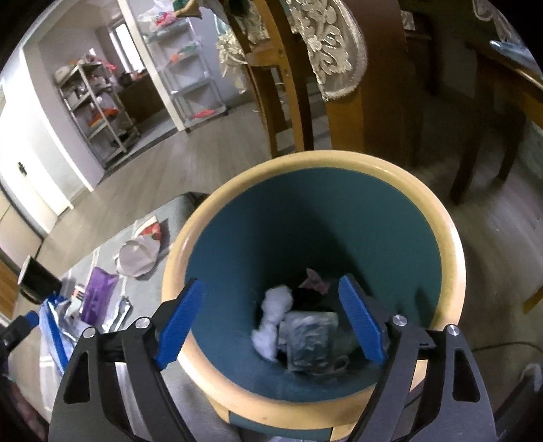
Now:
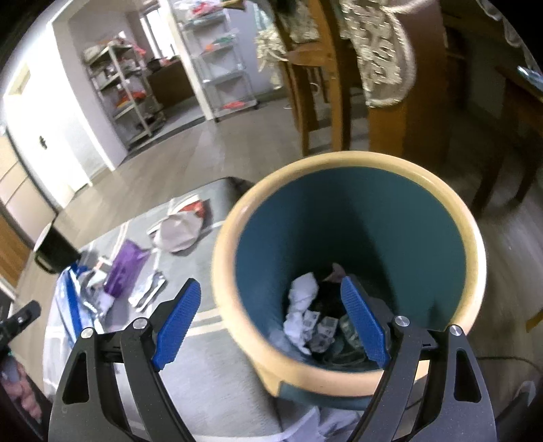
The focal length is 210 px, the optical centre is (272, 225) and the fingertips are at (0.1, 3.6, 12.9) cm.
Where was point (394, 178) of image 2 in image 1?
[354, 175]
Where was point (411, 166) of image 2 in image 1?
[372, 160]
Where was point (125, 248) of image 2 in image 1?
[96, 275]
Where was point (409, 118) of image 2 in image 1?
[366, 107]
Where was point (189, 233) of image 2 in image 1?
[148, 257]
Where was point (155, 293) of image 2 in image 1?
[123, 319]
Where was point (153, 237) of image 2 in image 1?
[116, 264]
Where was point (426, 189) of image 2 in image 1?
[390, 184]
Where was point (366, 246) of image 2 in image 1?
[337, 247]
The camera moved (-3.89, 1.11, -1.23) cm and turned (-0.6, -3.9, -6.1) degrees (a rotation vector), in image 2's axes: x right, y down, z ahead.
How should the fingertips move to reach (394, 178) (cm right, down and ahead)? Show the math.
In image 1: (354, 175)
Lens distortion: too large to triangulate
Estimated depth ~ 22.0 cm
Right of the camera ~ 14.9 cm
Down from the camera ~ -5.7 cm
From the fingertips = (right, down, depth) - fingertips = (14.9, -5.7, 22.0) - (0.1, 3.6, 12.9) = (14.8, -9.3, 9.1) cm
Would closing now pinch that exact spot? no
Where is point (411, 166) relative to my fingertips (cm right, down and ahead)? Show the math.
In image 1: (372, 160)
Lens distortion: too large to triangulate
Estimated depth ~ 19.9 cm
Right of the camera ~ 16.4 cm
Down from the camera ~ -6.9 cm
From the fingertips = (right, down, depth) - fingertips = (16.4, -6.9, 19.9) - (0.1, 3.6, 12.9) = (16.3, -10.5, 7.0) cm
Would closing now pinch that exact spot? no
